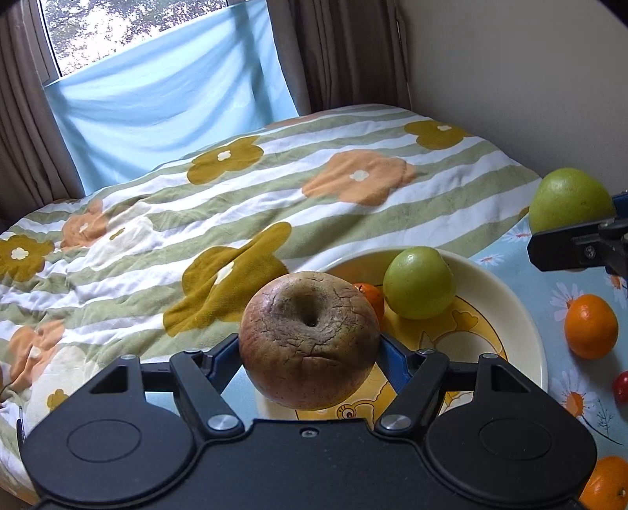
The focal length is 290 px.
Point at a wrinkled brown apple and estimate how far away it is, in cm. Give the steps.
Position in the image: (309, 339)
Opposite edges: (238, 341), (379, 341)
Apparent span = 379 − 238 = 141 px
True span ≈ 6.2 cm
Depth = focal length × true span / apparent span = 290 × 6.2 / 141 = 12.8 cm
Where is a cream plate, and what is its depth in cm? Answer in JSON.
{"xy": [518, 326], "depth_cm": 17.2}
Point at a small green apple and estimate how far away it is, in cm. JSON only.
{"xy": [419, 288], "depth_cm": 19.2}
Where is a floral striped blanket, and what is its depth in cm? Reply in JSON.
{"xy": [236, 204], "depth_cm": 71.7}
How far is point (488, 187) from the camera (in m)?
0.57
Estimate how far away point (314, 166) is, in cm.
77.1
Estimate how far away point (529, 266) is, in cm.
23.5
